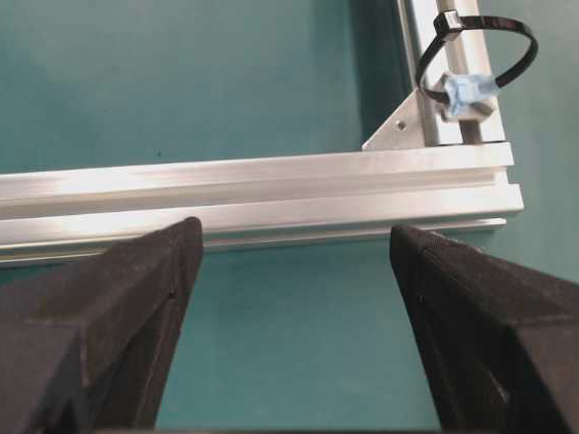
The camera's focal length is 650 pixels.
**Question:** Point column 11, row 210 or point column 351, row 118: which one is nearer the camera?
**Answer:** Point column 11, row 210.

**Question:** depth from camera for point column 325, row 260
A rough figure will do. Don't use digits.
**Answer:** Twenty-eight centimetres.

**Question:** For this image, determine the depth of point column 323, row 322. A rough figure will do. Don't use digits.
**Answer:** Twenty-seven centimetres.

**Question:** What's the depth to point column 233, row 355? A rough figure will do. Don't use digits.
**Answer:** Twenty-six centimetres.

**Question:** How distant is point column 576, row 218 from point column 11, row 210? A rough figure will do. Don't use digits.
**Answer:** Twenty-four centimetres.

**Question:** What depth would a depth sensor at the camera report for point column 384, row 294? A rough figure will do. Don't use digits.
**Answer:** Twenty-eight centimetres.

